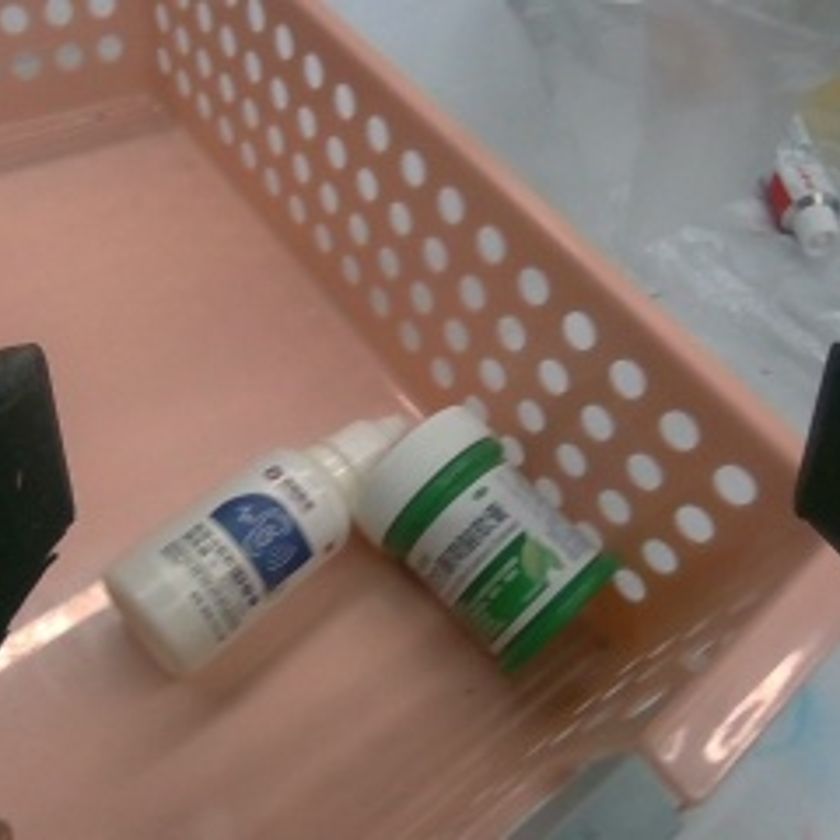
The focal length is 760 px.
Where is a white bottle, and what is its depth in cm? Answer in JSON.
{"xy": [208, 572], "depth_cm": 16.5}
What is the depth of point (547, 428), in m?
0.188
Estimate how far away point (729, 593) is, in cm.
15.2
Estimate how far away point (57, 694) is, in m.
0.171
